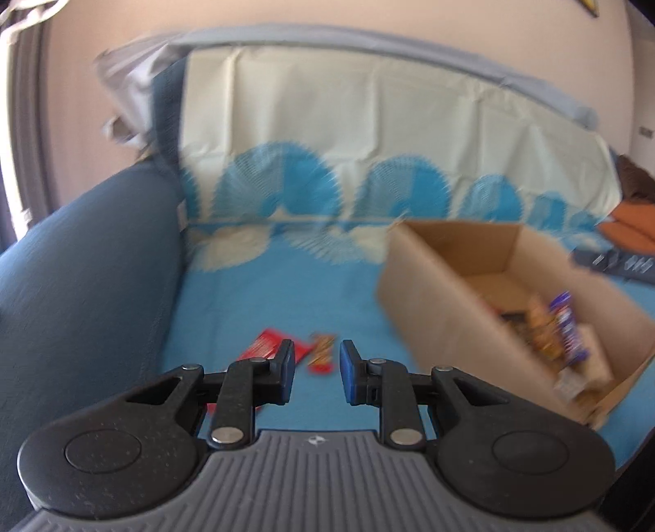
[request] Check if pixel x=172, y=117 is closer to camera than pixel x=388, y=64.
Options: Yes | No
[reply] Yes
[request] Check if pixel x=484, y=134 is closer to camera than pixel x=259, y=329.
Options: No | Yes
[reply] No
[request] Check if pixel x=339, y=414 is closer to camera than pixel x=558, y=242.
Options: Yes | No
[reply] Yes
[request] Compute the depth of pixel x=91, y=332 in camera coordinates.
Options: 38.8 centimeters | 18.0 centimeters
[reply] 18.0 centimeters
